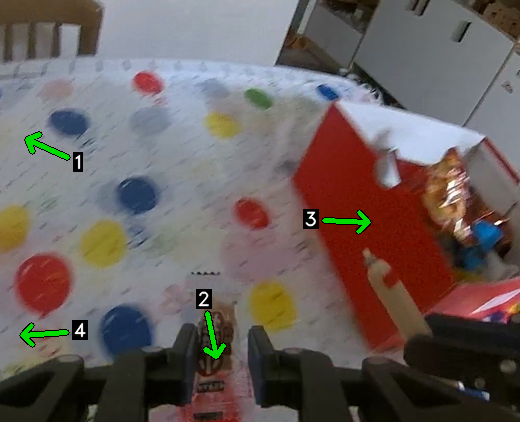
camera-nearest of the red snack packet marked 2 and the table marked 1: red snack packet
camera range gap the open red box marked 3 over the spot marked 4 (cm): 10
